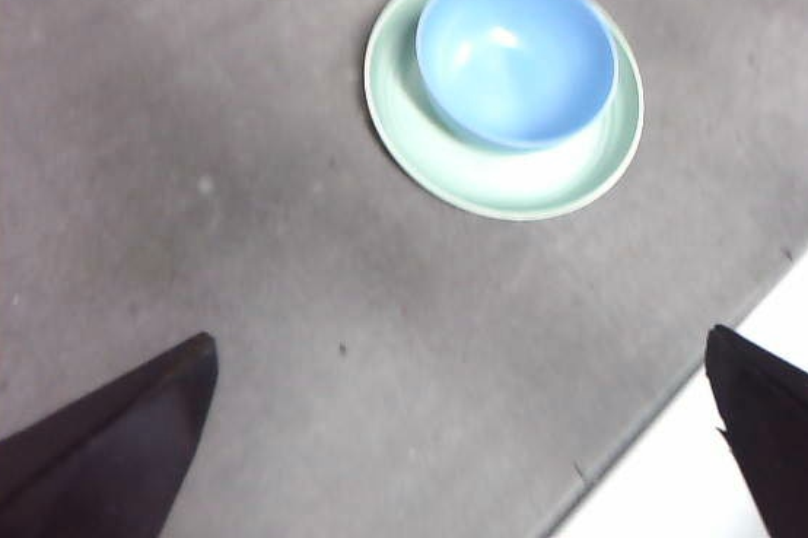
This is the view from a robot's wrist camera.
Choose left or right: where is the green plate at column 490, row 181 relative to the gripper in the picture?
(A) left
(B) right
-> (B) right
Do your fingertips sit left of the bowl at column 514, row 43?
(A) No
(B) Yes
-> (B) Yes
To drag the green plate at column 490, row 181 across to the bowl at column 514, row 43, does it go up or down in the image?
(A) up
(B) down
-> (A) up
